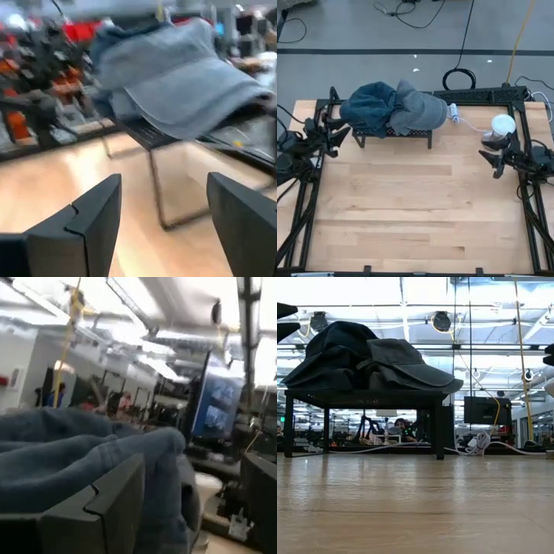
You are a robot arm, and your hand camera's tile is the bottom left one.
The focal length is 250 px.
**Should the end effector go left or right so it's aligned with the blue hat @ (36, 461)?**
left

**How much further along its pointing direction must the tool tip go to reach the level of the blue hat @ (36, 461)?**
roughly 3 cm

